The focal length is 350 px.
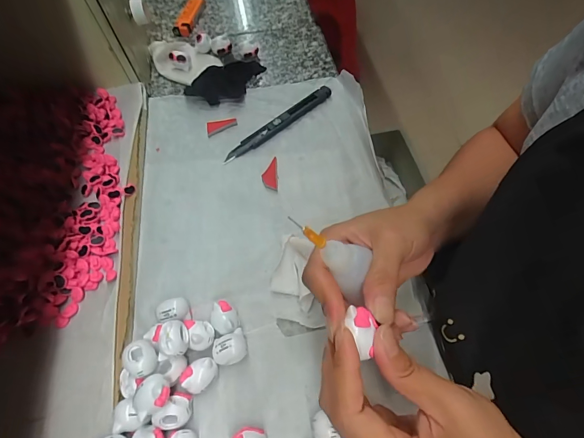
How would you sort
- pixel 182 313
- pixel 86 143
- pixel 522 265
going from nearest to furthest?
1. pixel 522 265
2. pixel 182 313
3. pixel 86 143

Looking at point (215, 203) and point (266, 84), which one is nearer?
point (215, 203)

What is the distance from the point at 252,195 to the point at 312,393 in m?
0.18

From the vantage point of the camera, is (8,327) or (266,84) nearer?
(8,327)

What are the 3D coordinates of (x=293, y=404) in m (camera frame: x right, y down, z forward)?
(0.002, 0.132, 0.250)

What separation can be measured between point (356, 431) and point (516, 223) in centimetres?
16.1

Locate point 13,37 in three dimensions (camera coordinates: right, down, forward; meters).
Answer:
(-0.283, -0.184, 0.368)

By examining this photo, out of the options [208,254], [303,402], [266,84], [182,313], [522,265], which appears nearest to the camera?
[522,265]

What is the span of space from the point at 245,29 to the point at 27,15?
249mm

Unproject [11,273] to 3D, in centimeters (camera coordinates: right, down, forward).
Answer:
(-21.8, 4.3, 28.2)

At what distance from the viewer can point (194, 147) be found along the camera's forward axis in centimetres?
38.0

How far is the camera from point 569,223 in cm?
19.1

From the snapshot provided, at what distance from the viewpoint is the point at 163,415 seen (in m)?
0.24

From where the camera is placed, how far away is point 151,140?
1.274ft

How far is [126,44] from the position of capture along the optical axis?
1.314 ft

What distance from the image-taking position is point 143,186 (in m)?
0.35

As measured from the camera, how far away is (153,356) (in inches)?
9.64

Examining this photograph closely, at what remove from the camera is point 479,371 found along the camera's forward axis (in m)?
0.23

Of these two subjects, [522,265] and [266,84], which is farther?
[266,84]

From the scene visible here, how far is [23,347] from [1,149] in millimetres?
190

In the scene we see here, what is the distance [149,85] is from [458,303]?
0.41 m

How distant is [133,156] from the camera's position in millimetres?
355

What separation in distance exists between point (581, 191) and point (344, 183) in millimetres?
190
